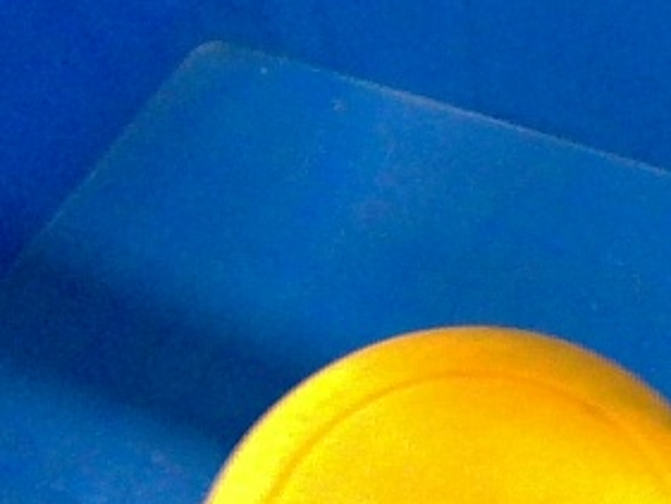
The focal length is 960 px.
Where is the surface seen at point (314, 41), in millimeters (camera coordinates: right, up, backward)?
(-8, 82, -384)

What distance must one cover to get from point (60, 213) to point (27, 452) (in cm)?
9.5

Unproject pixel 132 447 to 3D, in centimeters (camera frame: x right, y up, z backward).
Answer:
(-6.5, -6.4, -32.4)

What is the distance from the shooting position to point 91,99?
0.378 meters

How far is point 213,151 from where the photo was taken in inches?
15.14

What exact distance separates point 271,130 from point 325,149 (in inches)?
0.99

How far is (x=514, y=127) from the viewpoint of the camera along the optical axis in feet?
1.181

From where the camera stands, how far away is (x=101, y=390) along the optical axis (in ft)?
1.109

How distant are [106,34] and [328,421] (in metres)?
0.327

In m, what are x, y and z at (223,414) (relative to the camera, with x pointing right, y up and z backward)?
(-0.036, -0.054, -0.325)

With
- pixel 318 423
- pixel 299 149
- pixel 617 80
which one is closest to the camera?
pixel 318 423

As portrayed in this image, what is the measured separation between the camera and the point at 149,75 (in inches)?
15.76

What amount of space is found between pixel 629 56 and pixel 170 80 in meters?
0.193

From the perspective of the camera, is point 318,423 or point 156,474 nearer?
point 318,423

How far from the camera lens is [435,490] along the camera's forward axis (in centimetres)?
6.7

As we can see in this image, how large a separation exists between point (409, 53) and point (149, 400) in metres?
0.155

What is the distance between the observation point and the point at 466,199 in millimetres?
349

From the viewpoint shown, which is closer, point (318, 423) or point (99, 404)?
point (318, 423)

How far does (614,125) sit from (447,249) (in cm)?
7.5

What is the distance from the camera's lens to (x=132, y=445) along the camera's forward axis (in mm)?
325

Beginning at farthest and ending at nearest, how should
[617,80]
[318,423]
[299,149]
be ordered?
[299,149], [617,80], [318,423]

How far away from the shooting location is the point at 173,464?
0.318 meters
